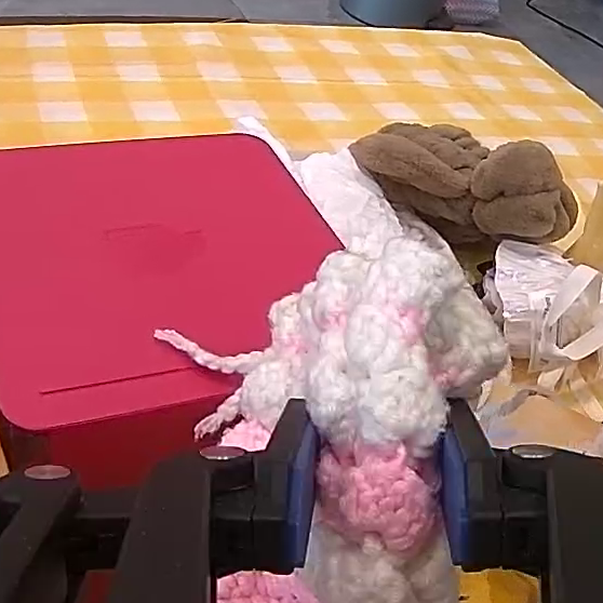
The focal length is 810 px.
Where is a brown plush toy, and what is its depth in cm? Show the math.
Pixel: (432, 171)
Edge pixels: (377, 182), (568, 188)
Span in pixels = √((568 − 377)² + (188 − 182)²) = 191 px
True span ≈ 10.4 cm
Distance from the camera = focal length × true span / span in pixels = 810 × 10.4 / 191 = 44.1 cm
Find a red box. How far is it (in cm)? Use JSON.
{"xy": [84, 249], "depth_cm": 22.3}
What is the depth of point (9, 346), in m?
0.186
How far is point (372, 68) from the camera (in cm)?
66.4
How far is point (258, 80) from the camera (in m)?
0.588
